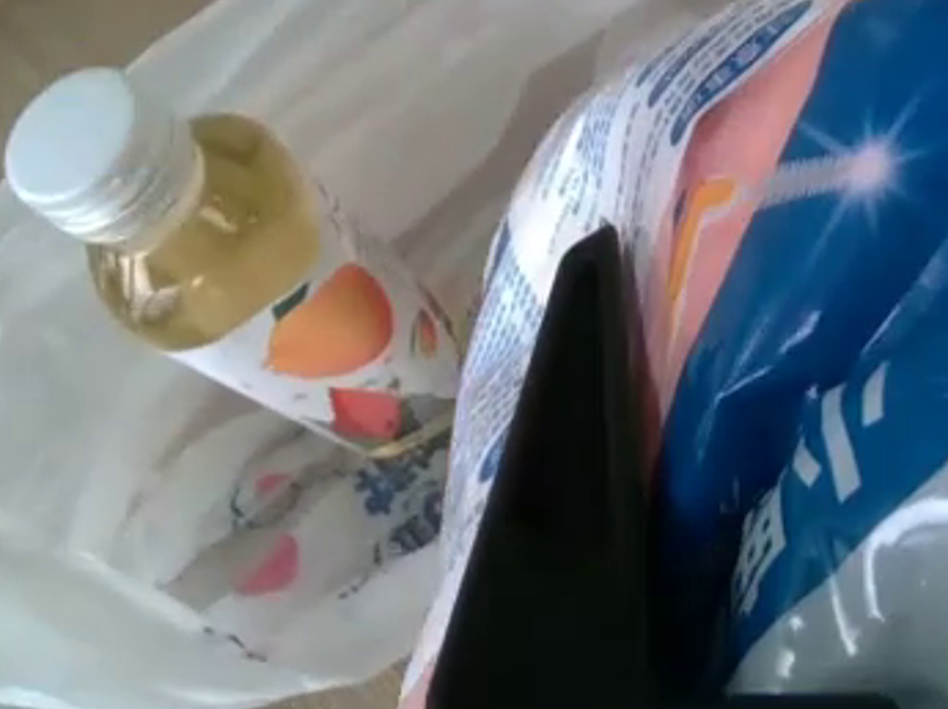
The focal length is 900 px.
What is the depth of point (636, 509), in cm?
7.9
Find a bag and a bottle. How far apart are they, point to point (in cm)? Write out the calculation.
Bag: at (86, 482), depth ≈ 33.8 cm
Bottle: at (237, 276), depth ≈ 23.4 cm
Gap across the image ≈ 12.2 cm
Depth gap = 33.8 - 23.4 = 10.4 cm
Total distance = √(gap across the image² + depth gap²) = √(12.2² + 10.4²) = 16.0 cm
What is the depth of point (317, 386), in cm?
28.4
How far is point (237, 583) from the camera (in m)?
0.334
